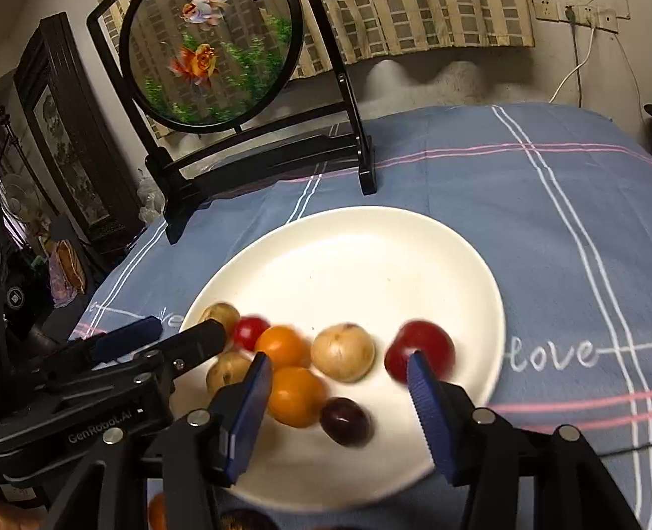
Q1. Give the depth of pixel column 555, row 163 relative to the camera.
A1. Roughly 27.1cm from the viewpoint.

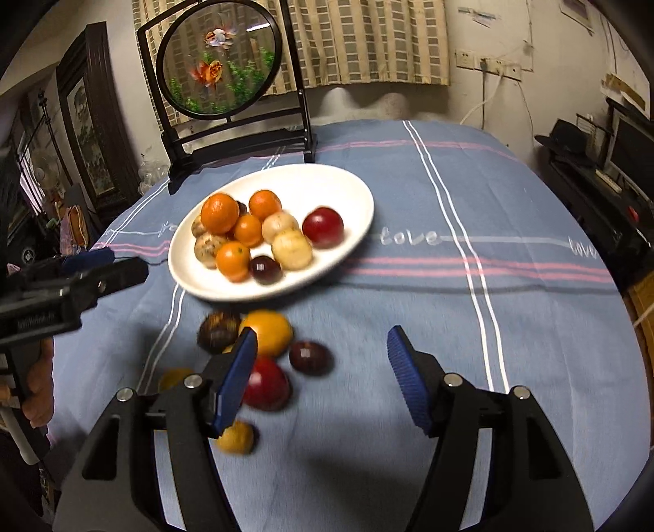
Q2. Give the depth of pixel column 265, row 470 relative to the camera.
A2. Roughly 12.6cm from the viewpoint.

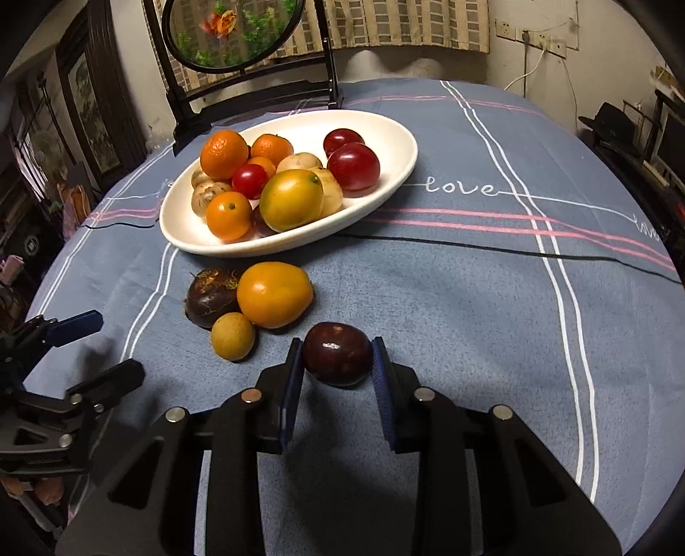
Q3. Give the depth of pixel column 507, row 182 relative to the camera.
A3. Roughly 19.3cm from the viewpoint.

